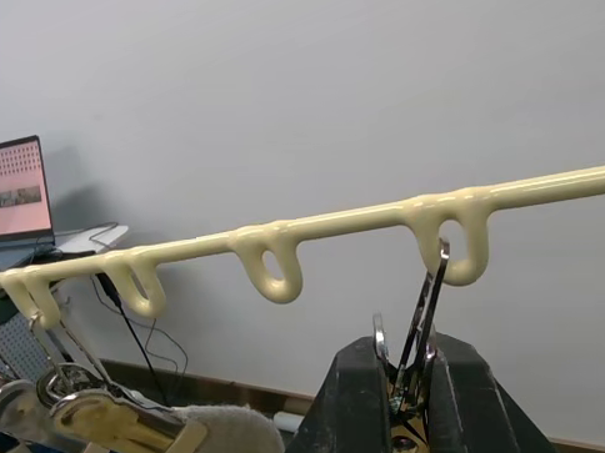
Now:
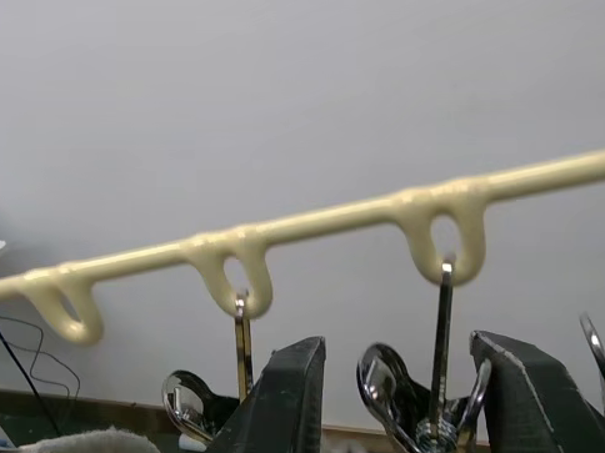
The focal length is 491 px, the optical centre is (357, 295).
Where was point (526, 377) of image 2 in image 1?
on the gripper
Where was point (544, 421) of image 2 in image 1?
on the gripper
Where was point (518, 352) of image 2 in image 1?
on the gripper
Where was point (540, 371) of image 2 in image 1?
on the gripper
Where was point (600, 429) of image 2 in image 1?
on the gripper
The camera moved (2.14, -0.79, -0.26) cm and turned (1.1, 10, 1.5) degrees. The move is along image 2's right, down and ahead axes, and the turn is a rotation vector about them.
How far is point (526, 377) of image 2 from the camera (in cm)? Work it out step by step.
Same point in image 1: it moves with the camera, so can't triangulate
Depth by eye: about 7.8 cm
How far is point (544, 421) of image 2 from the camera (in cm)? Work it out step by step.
Same point in image 1: it moves with the camera, so can't triangulate
Depth by eye: about 6.9 cm
